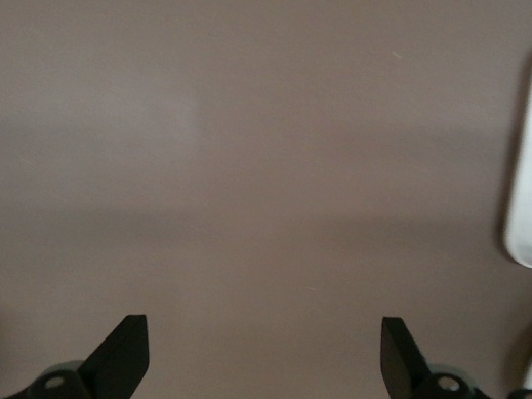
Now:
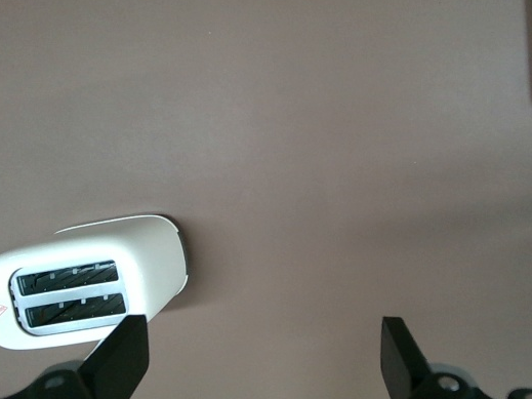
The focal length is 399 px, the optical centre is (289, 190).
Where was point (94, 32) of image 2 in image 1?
out of view
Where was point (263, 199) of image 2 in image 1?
[82, 292]
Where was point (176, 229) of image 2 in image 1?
out of view
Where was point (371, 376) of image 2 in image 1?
out of view
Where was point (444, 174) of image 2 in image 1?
[346, 312]
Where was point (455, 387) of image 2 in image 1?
on the gripper
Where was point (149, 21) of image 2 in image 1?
out of view
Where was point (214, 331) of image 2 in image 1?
out of view
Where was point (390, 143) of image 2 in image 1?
[277, 252]
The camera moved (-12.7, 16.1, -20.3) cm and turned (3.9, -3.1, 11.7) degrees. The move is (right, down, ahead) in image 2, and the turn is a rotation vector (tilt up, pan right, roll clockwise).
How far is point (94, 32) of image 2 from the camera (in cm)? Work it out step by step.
Match in image 1: out of view, so can't triangulate
Estimated depth ≈ 60.6 cm
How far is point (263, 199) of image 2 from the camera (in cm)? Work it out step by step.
Match in image 1: (82, 292)
Lens distortion: small
Corrected for the turn = (82, 292) rotated by (-3.9, 3.1, -11.7) degrees = (132, 356)
Disparity in y = 356 − 199 = 157 px
Pixels from centre = 356 − 190 = 166 px
Depth = (focal length × move down − pixels from centre × move ahead) ÷ disparity = (399 × 16.1 − 166 × (-20.3)) ÷ 157 = (6423.9 − (-3369.8)) ÷ 157 = 9793.7 ÷ 157 = 62.4 cm
